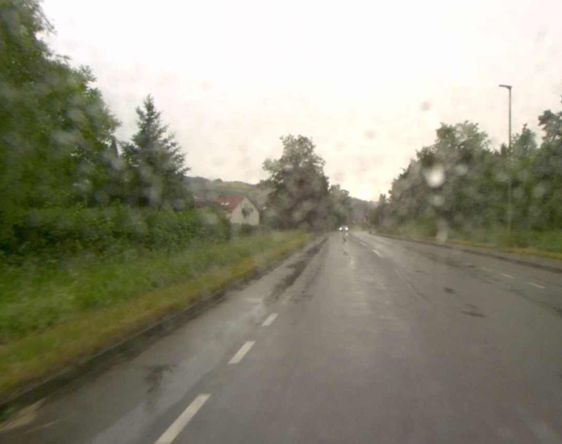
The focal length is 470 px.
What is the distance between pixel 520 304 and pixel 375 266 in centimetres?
896

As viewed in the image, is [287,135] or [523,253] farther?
[287,135]

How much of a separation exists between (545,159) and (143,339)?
25.9 m

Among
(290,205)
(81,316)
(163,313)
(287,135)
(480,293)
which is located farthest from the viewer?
(287,135)

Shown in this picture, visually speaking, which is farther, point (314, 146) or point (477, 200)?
point (314, 146)

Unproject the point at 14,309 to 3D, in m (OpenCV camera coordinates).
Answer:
(-3.58, 1.23, 7.36)

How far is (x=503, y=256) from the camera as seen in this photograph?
17.9m

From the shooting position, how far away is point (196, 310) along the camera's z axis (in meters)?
9.14

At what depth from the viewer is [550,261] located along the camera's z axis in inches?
587

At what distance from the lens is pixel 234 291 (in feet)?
38.7

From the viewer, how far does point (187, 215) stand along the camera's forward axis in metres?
24.3

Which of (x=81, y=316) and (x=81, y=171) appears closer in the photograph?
(x=81, y=316)

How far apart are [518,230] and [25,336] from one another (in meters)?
24.3

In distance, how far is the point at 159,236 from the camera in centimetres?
1890

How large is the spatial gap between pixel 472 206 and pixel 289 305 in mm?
28809

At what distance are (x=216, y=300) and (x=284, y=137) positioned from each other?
6490cm

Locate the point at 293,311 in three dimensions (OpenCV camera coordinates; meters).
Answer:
(0.32, 1.72, 9.14)

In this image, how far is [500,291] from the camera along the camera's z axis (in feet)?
33.9

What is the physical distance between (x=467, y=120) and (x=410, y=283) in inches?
1374

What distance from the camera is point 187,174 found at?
25.5 metres

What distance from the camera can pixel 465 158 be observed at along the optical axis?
41992mm

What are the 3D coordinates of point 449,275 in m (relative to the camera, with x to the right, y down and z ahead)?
(4.97, 1.58, 13.12)

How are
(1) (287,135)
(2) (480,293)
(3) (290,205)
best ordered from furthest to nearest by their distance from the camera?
(1) (287,135) > (3) (290,205) > (2) (480,293)
